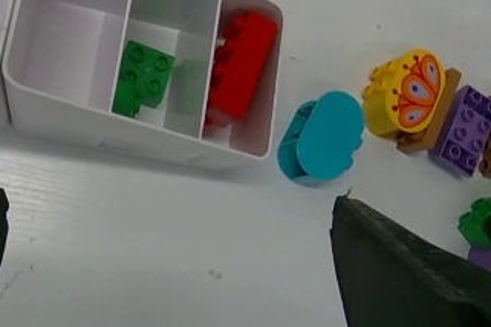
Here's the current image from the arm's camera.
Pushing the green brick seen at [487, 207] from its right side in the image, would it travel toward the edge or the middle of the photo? the middle
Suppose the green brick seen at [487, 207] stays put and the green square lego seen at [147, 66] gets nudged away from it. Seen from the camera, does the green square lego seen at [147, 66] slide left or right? left
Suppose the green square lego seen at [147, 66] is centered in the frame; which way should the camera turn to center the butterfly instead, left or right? right
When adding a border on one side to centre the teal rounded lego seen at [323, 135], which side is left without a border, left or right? left
